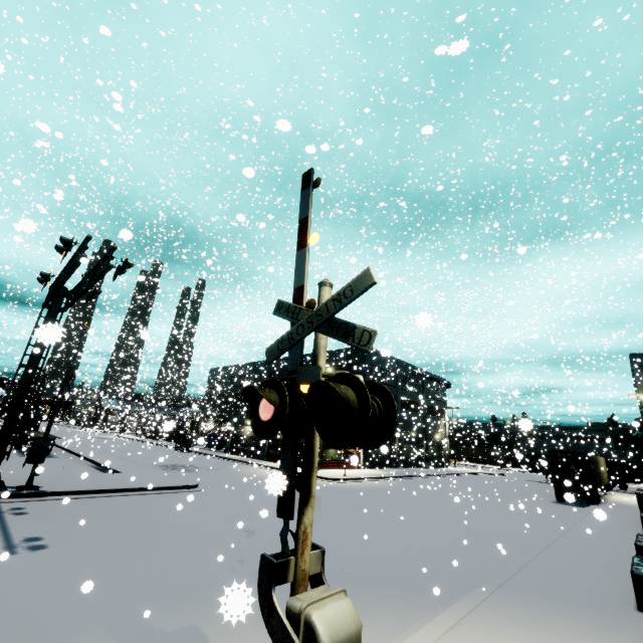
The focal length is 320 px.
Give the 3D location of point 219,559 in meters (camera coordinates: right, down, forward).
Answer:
(-2.48, 5.79, 7.83)

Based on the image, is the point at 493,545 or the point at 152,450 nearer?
the point at 493,545

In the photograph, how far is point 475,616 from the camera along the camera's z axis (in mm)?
6574

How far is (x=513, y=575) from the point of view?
8938 millimetres

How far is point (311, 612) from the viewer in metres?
2.85

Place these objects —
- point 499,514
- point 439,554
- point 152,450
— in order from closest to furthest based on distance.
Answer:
point 439,554 → point 499,514 → point 152,450

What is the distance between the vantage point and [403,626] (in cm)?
647

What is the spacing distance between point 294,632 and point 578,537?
56.7 ft

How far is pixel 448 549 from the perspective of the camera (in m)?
11.7

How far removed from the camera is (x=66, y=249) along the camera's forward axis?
10688 millimetres

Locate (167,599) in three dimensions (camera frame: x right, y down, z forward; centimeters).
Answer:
(-322, 580, 671)

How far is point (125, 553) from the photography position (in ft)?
29.0

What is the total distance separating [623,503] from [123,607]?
36.6 metres

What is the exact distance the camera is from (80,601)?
6367 millimetres

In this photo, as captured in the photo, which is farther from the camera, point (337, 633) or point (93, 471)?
point (93, 471)

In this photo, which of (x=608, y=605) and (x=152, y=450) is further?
(x=152, y=450)

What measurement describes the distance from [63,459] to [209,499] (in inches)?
782

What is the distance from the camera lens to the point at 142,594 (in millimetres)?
6816

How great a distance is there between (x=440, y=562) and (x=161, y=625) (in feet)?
27.4

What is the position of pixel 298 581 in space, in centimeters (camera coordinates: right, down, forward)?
(-23, 262, 325)

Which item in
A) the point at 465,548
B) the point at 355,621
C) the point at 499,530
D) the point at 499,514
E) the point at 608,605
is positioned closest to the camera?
the point at 355,621

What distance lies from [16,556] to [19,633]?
13.0 feet

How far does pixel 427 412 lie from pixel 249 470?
108 ft
